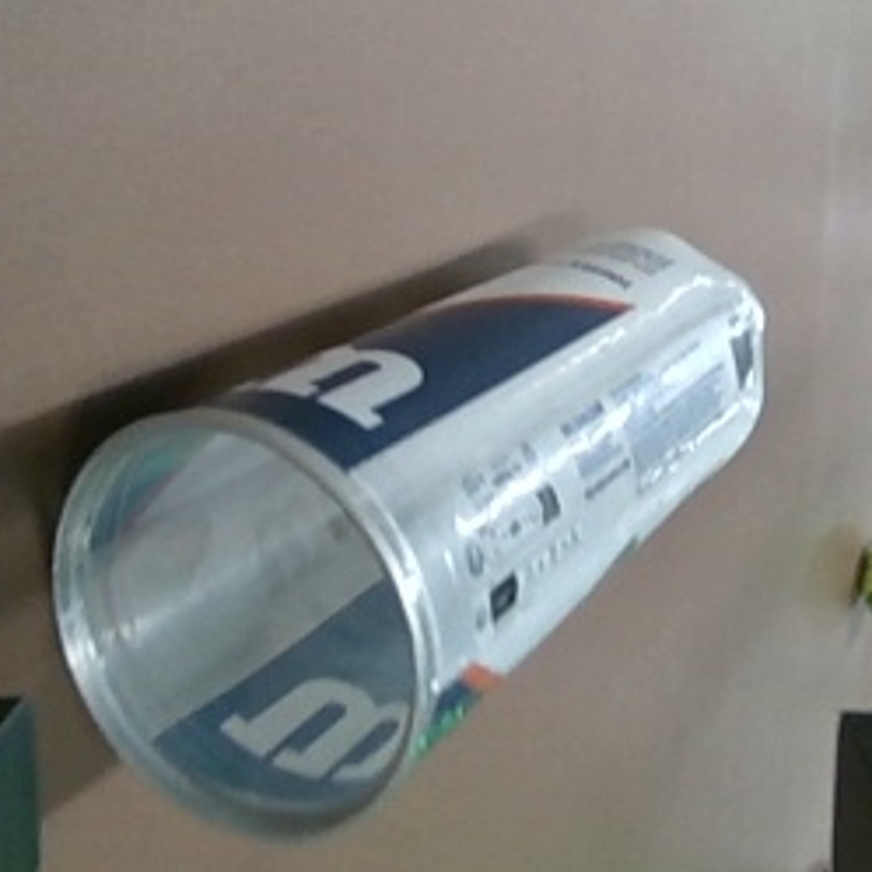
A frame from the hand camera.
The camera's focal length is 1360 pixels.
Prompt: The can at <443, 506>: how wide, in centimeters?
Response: I'd say 7.0 centimeters.

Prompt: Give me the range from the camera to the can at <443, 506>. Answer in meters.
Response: Approximately 0.236 meters.

